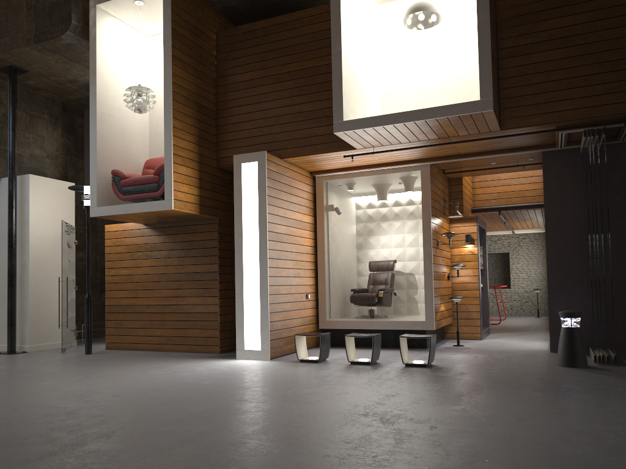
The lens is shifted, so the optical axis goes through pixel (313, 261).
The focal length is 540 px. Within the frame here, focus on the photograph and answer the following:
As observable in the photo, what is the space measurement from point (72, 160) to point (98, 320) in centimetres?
355

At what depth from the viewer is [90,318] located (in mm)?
9143

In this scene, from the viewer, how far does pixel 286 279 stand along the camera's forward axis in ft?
27.8

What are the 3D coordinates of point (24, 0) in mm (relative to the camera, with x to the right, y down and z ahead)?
(-4731, -4292, 8887)

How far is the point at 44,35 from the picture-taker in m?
8.67

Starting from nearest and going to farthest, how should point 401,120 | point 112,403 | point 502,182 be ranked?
point 112,403 < point 401,120 < point 502,182

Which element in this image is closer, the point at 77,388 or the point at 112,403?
the point at 112,403

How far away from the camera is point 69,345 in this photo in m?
9.88

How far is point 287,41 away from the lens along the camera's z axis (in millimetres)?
8486

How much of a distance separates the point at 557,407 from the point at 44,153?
10.5m

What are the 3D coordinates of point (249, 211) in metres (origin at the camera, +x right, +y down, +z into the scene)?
(-0.96, -0.75, 8.10)

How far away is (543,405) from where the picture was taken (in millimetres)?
4608

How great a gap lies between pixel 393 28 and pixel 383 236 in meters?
3.88

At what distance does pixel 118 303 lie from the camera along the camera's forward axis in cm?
970

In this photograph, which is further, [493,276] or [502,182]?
[493,276]

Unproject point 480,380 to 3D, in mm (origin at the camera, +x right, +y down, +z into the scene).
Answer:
(1809, 1291, 5859)

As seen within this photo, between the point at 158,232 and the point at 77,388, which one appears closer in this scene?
the point at 77,388

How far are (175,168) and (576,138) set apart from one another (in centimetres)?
575

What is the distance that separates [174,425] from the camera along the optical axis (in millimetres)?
4216

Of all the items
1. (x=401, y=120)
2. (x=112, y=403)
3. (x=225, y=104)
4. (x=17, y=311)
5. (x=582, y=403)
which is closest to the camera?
(x=582, y=403)

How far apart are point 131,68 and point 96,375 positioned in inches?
211

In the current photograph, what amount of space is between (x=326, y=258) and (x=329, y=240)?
0.38 meters

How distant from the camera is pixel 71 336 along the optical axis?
1005cm
